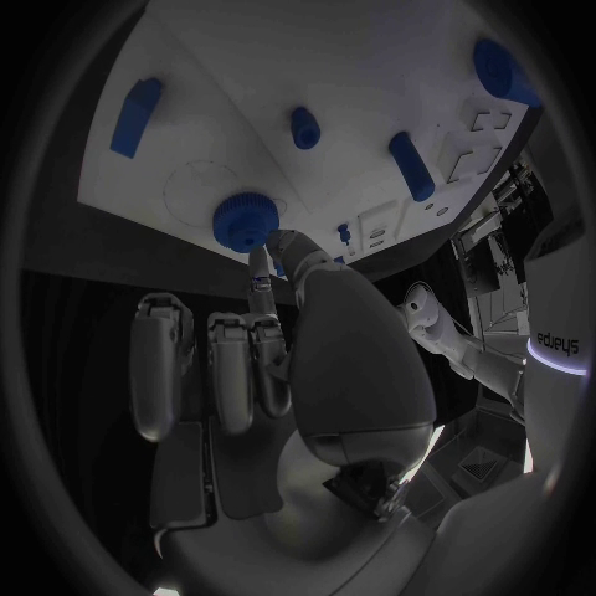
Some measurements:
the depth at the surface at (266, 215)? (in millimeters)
131 mm.
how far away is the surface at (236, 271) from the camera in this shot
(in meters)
The camera is 0.256 m from the surface at (236, 271).
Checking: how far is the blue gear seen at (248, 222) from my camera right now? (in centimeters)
That's 12.3 cm.
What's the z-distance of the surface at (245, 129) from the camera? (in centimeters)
It's roughly 7.5 cm from the lens.
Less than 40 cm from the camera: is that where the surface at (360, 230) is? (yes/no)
yes
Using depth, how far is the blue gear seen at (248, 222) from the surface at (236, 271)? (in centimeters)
Somewhere around 14.5 cm.
